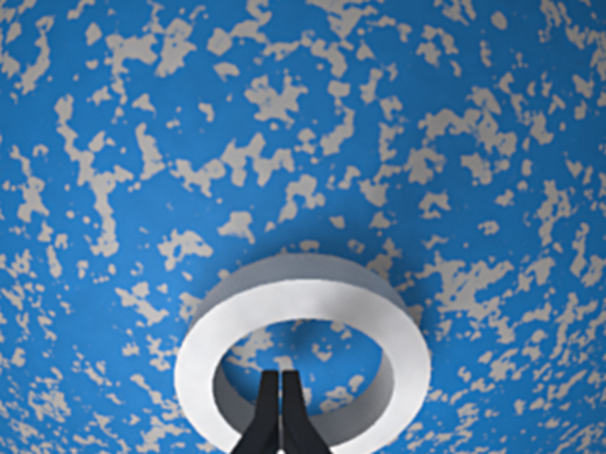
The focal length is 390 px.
Aiming the tool tip at the roll of tape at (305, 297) without moving forward requires 1 cm to the right and 5 cm up.
The side-to-side move that centers the gripper on the surface at (524, 5) is 10 cm to the right.
